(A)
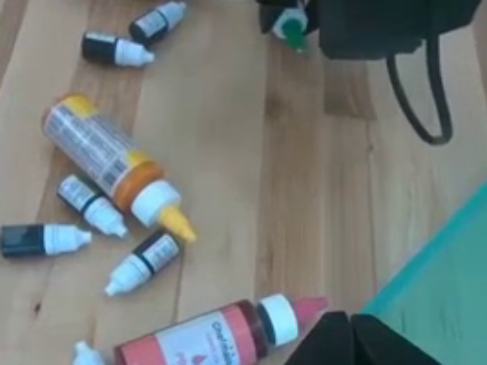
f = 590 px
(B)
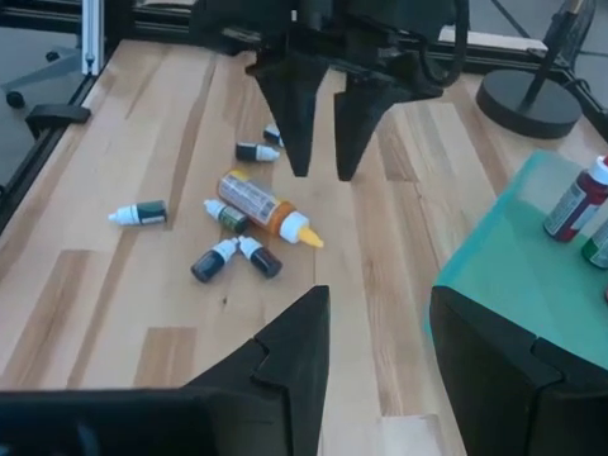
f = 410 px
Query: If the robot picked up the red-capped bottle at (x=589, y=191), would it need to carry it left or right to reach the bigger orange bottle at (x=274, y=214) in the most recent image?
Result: left
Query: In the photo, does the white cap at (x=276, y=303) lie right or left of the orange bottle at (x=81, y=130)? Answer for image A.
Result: right
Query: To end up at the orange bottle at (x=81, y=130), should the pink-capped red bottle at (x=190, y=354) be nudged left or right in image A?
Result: left
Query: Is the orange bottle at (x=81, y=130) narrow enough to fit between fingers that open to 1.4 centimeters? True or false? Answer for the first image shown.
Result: False
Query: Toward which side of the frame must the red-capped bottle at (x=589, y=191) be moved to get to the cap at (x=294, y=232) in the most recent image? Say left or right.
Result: left
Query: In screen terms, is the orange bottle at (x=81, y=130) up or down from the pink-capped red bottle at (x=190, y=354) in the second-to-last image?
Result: up
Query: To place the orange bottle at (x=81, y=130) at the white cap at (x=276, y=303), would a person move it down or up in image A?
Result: down
